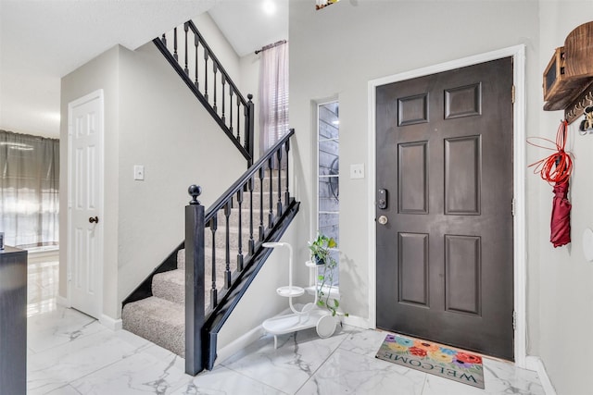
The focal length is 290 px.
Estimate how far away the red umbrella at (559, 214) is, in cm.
132.3
